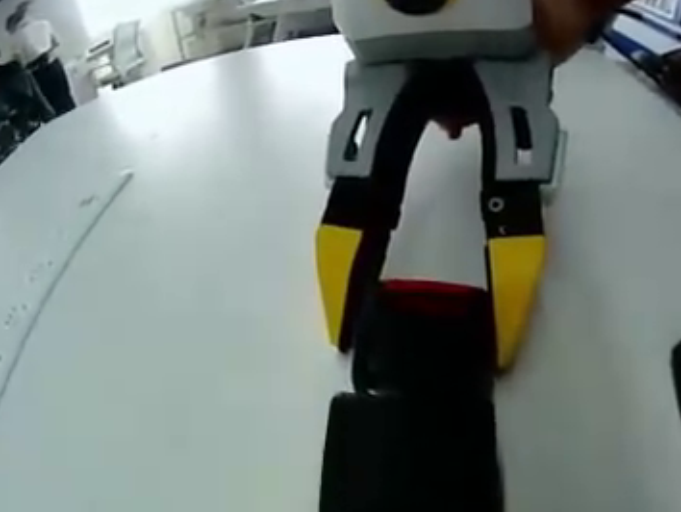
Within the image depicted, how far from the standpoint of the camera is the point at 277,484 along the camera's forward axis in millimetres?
124

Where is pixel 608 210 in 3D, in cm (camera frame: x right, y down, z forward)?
(15.9, -3.5, 20.9)

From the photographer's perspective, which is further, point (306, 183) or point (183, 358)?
point (306, 183)

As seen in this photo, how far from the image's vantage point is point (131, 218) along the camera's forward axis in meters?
0.272

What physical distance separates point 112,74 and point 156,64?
559 mm

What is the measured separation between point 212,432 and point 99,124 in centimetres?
56.2

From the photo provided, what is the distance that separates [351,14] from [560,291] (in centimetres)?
15.2

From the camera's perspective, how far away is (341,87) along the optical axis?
1.298 ft

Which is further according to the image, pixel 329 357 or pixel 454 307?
pixel 329 357

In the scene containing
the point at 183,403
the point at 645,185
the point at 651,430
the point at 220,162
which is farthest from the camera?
the point at 220,162

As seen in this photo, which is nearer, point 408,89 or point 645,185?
point 408,89

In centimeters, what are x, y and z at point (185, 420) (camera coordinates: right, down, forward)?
(-6.5, 6.3, 14.8)

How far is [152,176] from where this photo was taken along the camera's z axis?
316mm

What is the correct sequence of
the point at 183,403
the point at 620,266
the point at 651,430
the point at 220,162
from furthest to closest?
the point at 220,162, the point at 620,266, the point at 183,403, the point at 651,430

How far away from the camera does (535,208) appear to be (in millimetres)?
133

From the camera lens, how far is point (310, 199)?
0.245 metres

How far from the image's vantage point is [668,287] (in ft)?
0.529

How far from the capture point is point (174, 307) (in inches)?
7.72

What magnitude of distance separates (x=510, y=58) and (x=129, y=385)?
21.9cm

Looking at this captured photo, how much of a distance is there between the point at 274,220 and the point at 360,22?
0.122 meters

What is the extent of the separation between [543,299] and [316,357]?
10.3cm

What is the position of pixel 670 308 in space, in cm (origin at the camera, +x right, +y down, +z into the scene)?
(16.0, 1.7, 15.1)

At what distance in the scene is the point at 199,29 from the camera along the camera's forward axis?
3526mm
